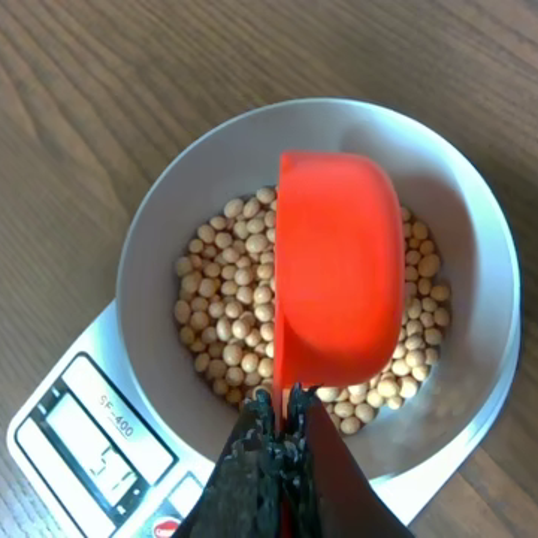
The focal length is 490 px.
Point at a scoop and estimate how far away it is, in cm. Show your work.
Position in the image: (338, 247)
Opposite edges: (337, 385), (340, 155)
Size in the image = sqrt((340 - 337)**2 + (385 - 155)**2) = 230 px
Physical size ~ 5.5 cm
Distance = focal length * physical size / size in the image = 490 * 5.5 / 230 = 11.7 cm
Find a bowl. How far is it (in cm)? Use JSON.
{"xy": [224, 166], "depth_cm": 17.2}
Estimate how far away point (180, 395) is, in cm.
15.5
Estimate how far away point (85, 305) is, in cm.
25.1
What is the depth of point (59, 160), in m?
0.278
